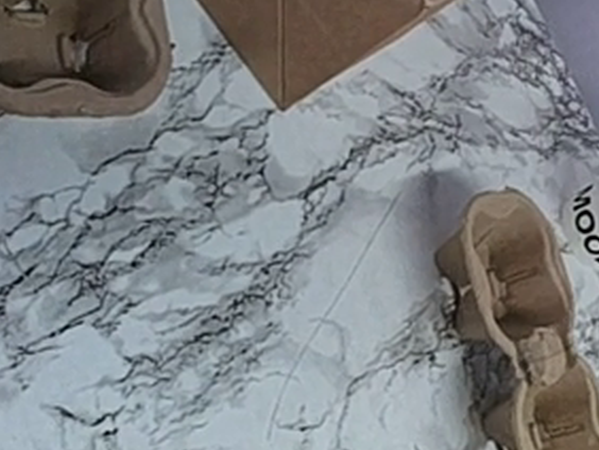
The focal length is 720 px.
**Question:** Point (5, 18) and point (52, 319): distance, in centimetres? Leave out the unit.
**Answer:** 14.2

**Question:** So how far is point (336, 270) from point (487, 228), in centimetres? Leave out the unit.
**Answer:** 11.2

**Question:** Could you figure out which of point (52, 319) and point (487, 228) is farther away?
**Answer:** point (487, 228)

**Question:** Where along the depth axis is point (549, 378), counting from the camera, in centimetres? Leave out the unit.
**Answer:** 41.0

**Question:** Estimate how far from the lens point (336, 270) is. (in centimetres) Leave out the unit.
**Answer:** 39.4

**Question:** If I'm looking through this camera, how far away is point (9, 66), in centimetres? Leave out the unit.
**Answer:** 30.4

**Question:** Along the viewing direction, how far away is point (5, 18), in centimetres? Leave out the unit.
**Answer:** 30.9

